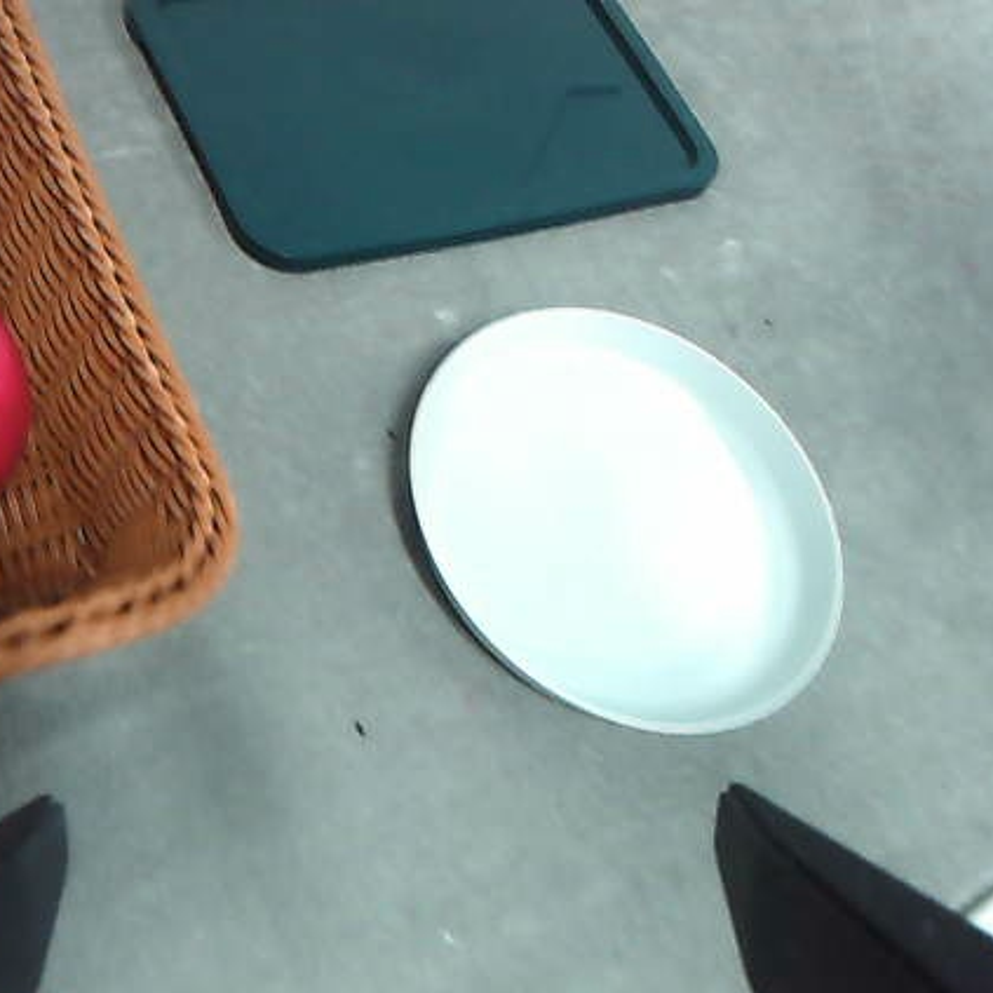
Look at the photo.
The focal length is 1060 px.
Q1. Suppose the lens faces north horizontally: is the wicker basket located at (132, 505) more to the east or west of the image centre?
A1. West

Q2. With columns numbered from the left edge, is the column shift that would bring the wicker basket located at (132, 505) to the centre negative or positive?
A2. Positive

